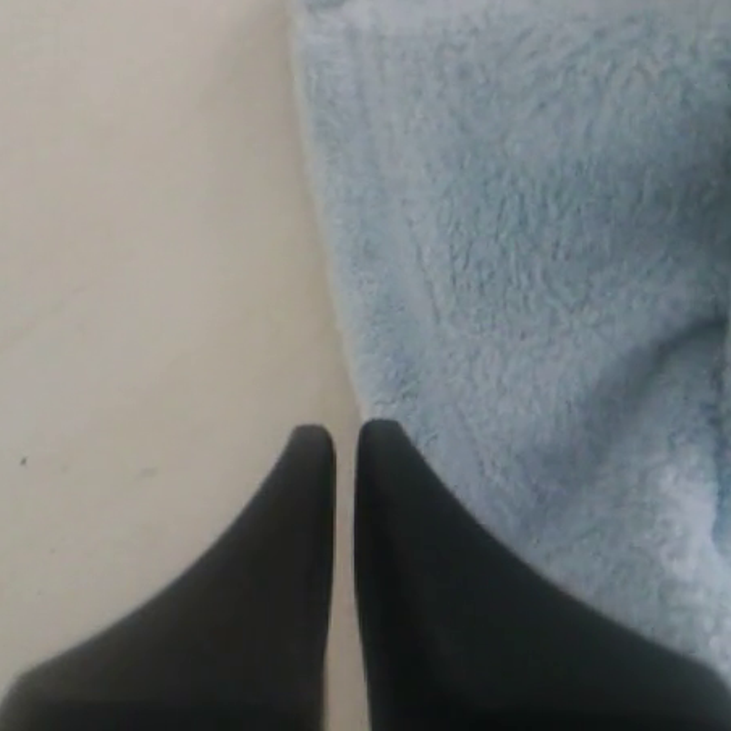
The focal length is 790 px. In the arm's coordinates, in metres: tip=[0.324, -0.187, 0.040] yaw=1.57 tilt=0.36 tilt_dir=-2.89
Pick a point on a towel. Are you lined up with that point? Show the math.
Towel: at (589, 165)
Going straight down, the gripper lands at: (371, 456)
Error right in the picture ≈ 0.042 m
Error up in the picture ≈ 0.059 m
Picture right, in the arm's axes = (cos(yaw), sin(yaw)) = (cos(1.57), sin(1.57)) = (0.001, 1.000)
Picture up, in the arm's axes = (-sin(yaw), cos(yaw)) = (-1.000, 0.001)
Move = error right × picture right + error up × picture up = 0.042 × (0.001, 1.000) + 0.059 × (-1.000, 0.001) = (-0.059, 0.042) m
Goal = tip + move = (0.324, -0.187) + (-0.059, 0.042) = (0.265, -0.145) m
Distance to move = √((-0.059)² + 0.042²) = 0.072 m
Lined up (within 0.02 m)? 0.072 ≥ 0.02, so no
